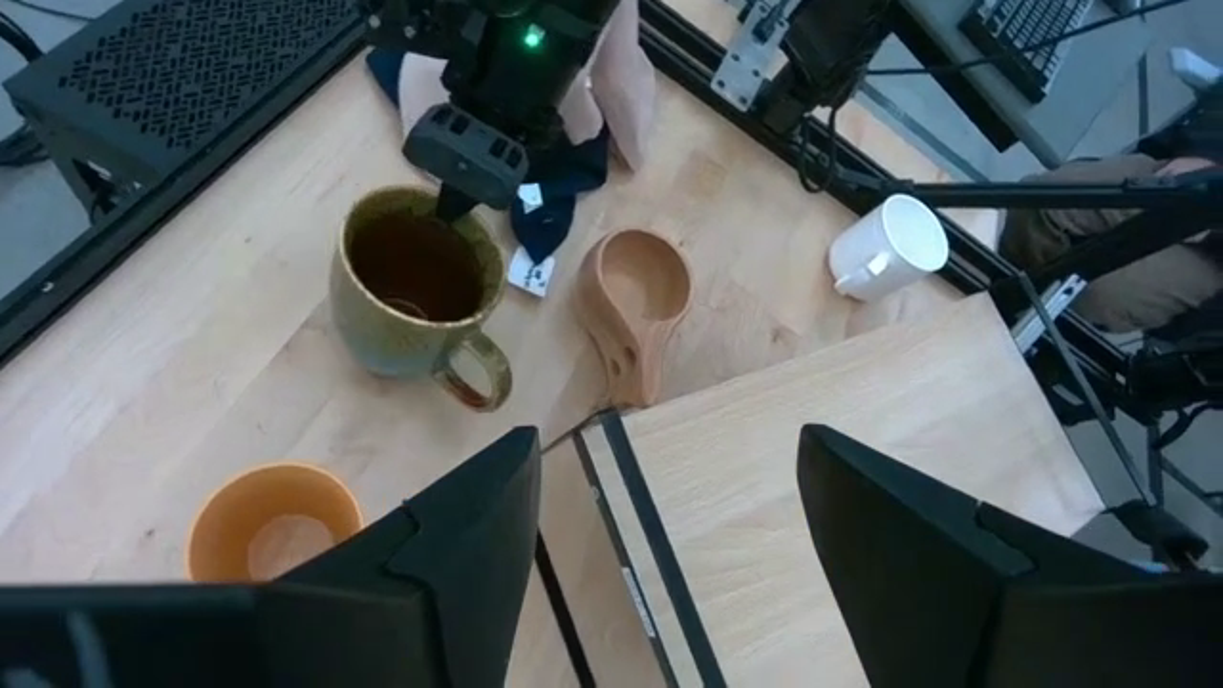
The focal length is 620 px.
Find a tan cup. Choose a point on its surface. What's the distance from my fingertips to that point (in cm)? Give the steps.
Where the fingertips would meet: at (673, 457), depth ≈ 11.0 cm
Tan cup: at (417, 268), depth ≈ 43.5 cm
Forward = object depth - fingertip depth = 43.5 - 11.0 = 32.5 cm
Right of the fingertips ≈ -15.0 cm
Down from the fingertips ≈ -7.6 cm
Distance = sqrt(forward^2 + right^2 + down^2) = sqrt(32.5^2 + (-15.0)^2 + (-7.6)^2) = 36.6 cm
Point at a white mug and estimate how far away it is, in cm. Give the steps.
Position in the image: (889, 249)
Edge pixels: (833, 276), (937, 220)
Size in pixels = sqrt((937 - 833)^2 + (276 - 220)^2) = 118 px
Real size ≈ 11.6 cm
Depth = focal length * real size / size in pixels = 620 * 11.6 / 118 = 60.9 cm
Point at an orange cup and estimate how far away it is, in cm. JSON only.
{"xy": [281, 513], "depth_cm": 37.8}
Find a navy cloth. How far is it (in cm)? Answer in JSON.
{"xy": [566, 171], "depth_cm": 55.4}
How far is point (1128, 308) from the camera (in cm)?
152.6
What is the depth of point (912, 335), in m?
0.477
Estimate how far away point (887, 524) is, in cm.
7.8
